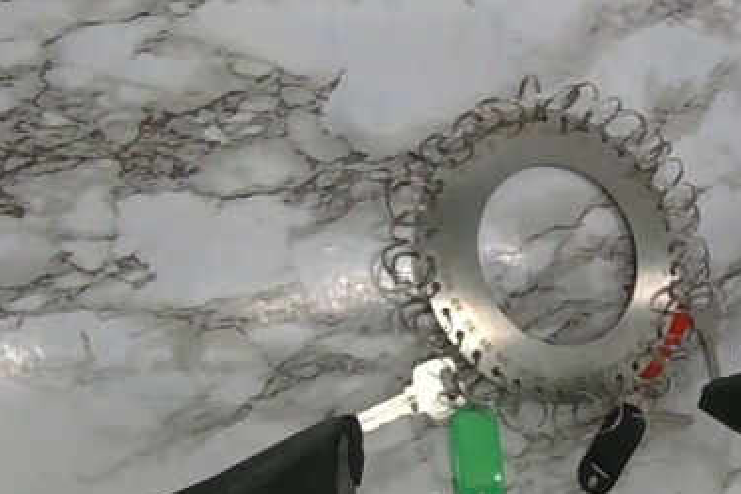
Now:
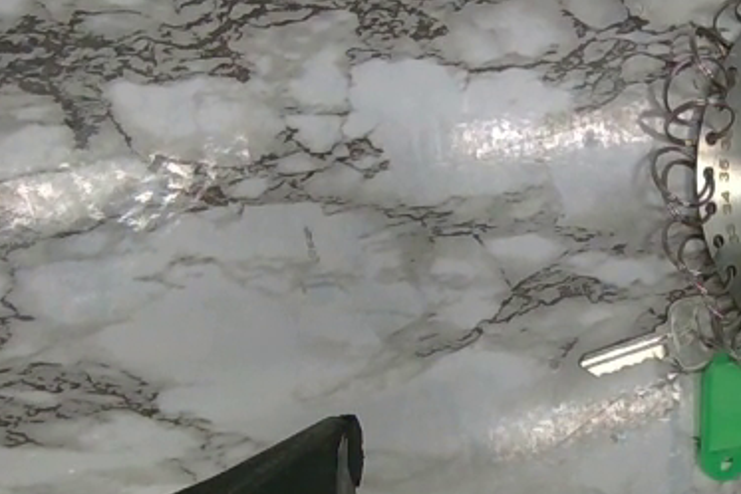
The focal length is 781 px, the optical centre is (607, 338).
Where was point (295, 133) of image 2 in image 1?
[68, 256]
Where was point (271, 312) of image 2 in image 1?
[52, 406]
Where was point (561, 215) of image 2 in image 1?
[311, 306]
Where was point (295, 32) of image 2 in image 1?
[64, 177]
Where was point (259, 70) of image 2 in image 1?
[32, 208]
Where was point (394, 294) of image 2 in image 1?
[168, 381]
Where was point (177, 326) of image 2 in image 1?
out of view
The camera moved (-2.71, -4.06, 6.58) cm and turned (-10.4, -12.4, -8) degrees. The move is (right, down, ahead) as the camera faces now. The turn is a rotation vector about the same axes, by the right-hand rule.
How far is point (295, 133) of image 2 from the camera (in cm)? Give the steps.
In image 1: (68, 256)
Lens distortion: small
Corrected for the turn = (68, 256) rotated by (10.4, 12.4, 8) degrees = (296, 67)
Disparity in y = 67 - 133 = -66 px
Pixels from centre = 67 - 338 = -271 px
Depth = (focal length × move down - pixels from centre × move ahead) / disparity = (781 × (-4.06) - (-271) × 6.58) / (-66) = (-3170.86 - (-1783.18)) / (-66) = -1387.68 / (-66) = 21.0 cm
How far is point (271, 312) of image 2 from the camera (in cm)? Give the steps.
In image 1: (52, 406)
Lens distortion: too large to triangulate
Depth ≈ 21.8 cm
